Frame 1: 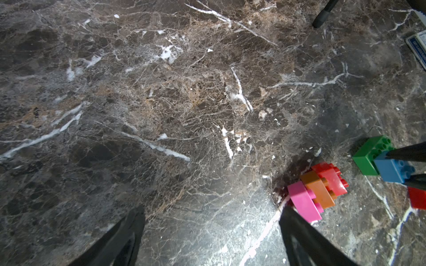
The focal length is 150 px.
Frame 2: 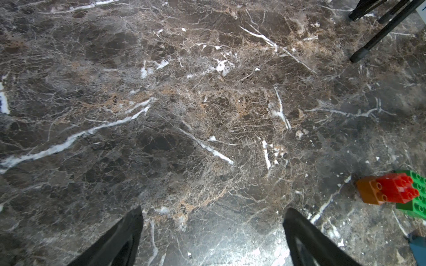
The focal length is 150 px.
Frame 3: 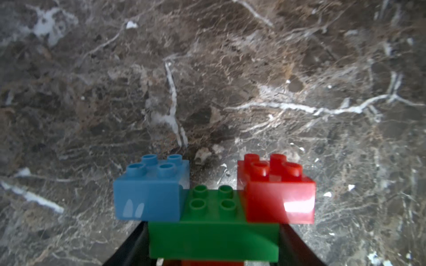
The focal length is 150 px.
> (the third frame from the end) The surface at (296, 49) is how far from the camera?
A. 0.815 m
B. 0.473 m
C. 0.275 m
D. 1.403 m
C
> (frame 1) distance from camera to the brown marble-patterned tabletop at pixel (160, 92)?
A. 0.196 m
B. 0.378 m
A
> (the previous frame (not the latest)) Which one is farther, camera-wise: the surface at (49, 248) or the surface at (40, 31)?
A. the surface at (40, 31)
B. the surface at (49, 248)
A
